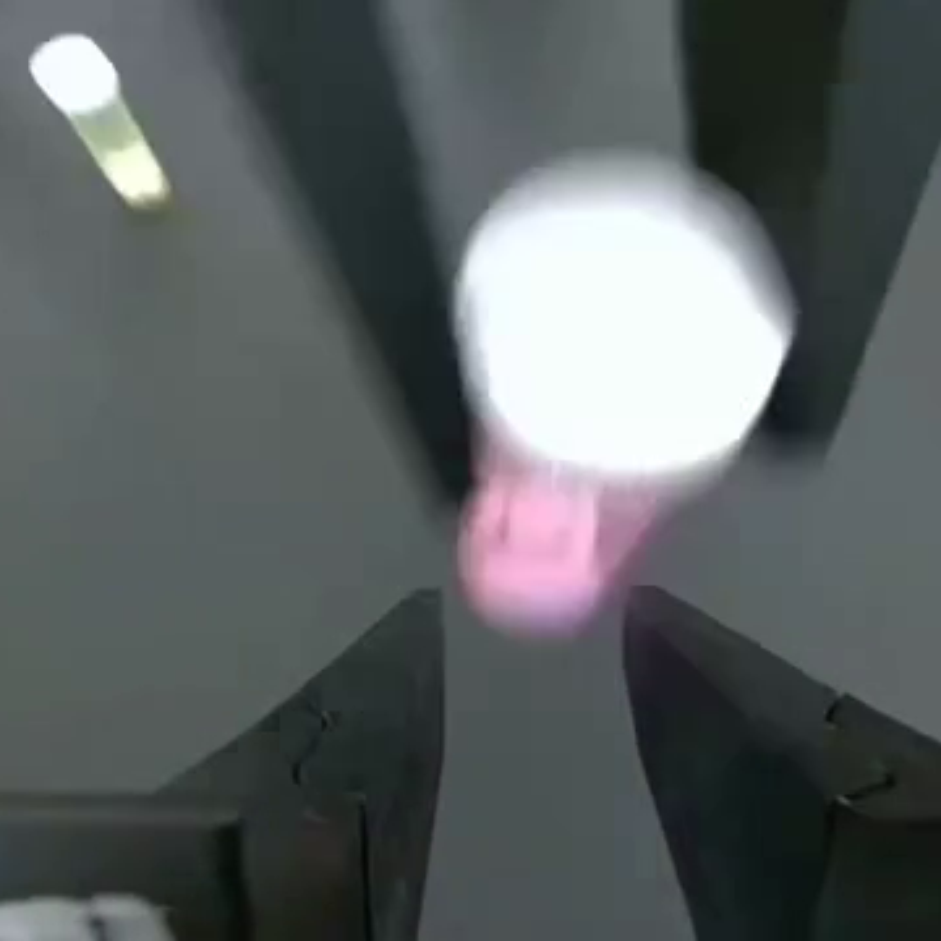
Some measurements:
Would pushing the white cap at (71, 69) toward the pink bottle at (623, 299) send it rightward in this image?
Yes.
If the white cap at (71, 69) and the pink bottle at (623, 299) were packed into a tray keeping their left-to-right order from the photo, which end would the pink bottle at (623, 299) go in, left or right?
Right.
